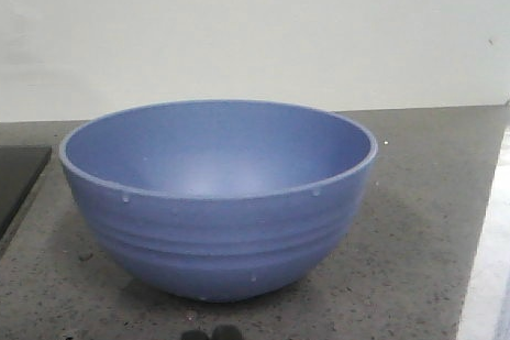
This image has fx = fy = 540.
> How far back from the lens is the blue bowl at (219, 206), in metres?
0.195 metres
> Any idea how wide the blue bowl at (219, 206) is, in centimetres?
12.2 centimetres
